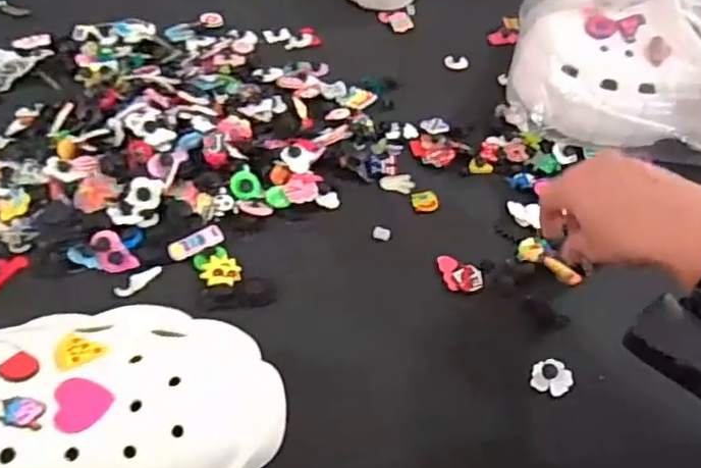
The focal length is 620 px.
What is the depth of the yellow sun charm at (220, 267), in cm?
48.1
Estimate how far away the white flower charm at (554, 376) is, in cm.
44.3
